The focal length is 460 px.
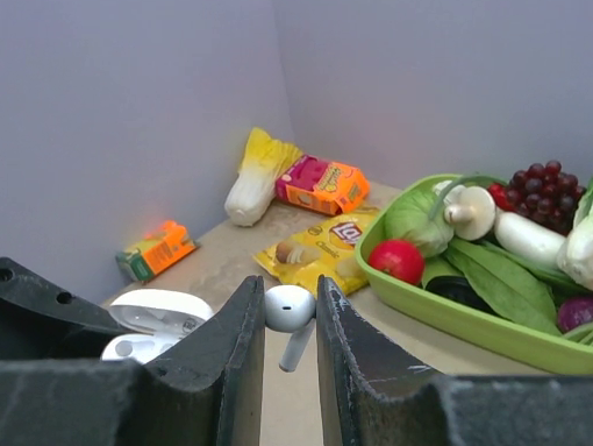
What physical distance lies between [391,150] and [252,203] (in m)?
0.278

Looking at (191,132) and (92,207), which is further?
(191,132)

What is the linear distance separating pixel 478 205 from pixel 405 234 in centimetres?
11.0

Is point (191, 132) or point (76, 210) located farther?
point (191, 132)

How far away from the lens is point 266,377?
23.03 inches

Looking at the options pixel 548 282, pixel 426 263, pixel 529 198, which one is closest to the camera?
pixel 548 282

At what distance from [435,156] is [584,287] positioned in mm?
347

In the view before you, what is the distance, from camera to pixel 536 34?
595 mm

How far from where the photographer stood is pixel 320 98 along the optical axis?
0.923 metres

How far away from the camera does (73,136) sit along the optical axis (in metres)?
0.704

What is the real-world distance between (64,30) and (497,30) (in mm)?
607

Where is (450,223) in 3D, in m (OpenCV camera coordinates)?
(0.216, 0.000, 0.643)

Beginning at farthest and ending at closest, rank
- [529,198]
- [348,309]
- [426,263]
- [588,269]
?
[426,263] → [529,198] → [588,269] → [348,309]

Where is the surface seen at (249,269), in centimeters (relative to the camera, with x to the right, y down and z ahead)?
(-7.9, 7.8, 77.0)

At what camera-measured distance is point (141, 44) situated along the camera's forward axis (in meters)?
0.735

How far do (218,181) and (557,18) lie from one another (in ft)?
2.054

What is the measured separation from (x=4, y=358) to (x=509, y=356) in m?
0.518

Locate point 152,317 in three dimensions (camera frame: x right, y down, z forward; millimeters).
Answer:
(-65, 43, 206)

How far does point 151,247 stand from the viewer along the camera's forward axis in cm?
77.9

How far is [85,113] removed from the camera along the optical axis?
0.705 metres

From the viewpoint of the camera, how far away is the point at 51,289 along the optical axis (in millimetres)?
238

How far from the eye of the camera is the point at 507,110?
0.672 metres

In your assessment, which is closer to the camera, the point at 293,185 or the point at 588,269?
the point at 588,269
